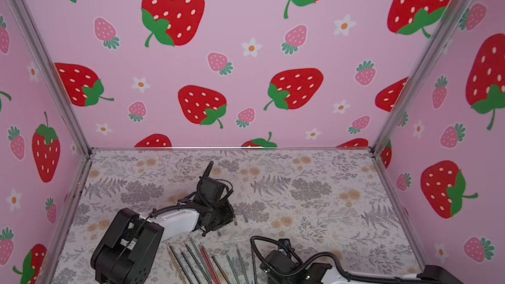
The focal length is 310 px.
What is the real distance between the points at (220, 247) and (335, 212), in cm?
41.8
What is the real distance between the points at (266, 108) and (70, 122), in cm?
72.7
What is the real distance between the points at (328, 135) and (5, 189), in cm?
112.2
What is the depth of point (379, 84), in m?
1.056
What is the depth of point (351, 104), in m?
1.120
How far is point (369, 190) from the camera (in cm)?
111.7
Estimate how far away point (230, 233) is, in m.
1.000
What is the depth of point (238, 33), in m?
0.926
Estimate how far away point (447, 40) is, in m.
0.900
